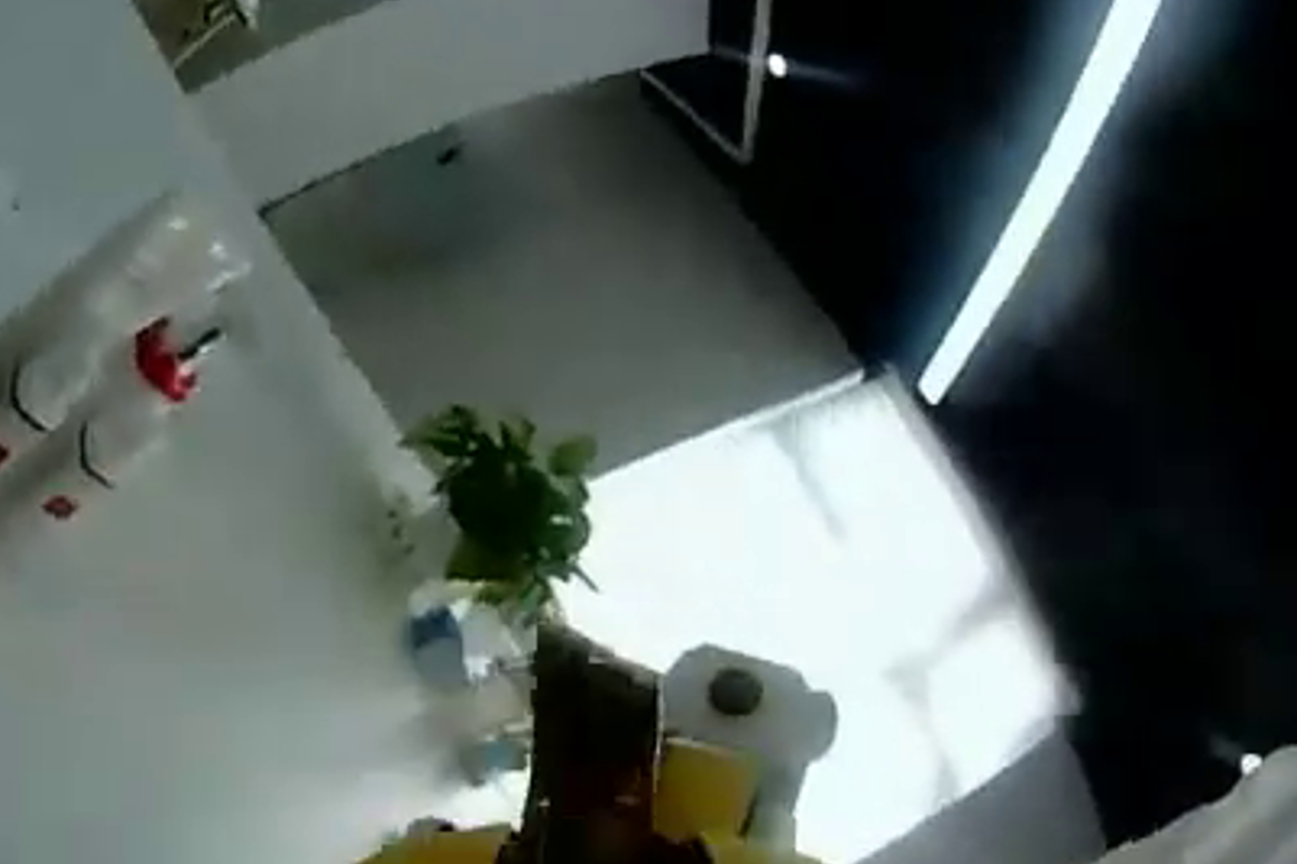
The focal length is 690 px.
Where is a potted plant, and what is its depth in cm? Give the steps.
Pixel: (512, 503)
Edge pixels: (492, 605), (501, 418)
Size in the image = sqrt((501 - 492)^2 + (605 - 418)^2) = 187 px
Physical size: about 31.4 cm
Distance = focal length * physical size / size in the image = 690 * 31.4 / 187 = 115.9 cm
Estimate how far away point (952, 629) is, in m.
2.498
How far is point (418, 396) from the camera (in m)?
2.706
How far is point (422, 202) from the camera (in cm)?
299.0
